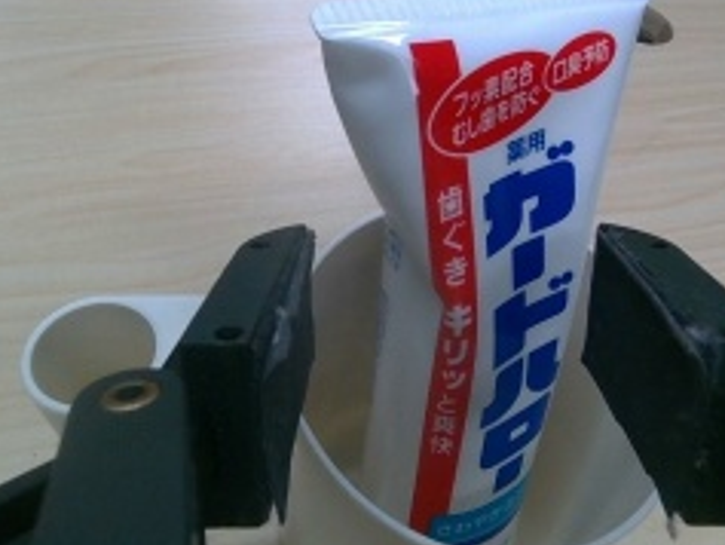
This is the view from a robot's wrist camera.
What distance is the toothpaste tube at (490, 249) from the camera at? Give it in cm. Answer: 10.6
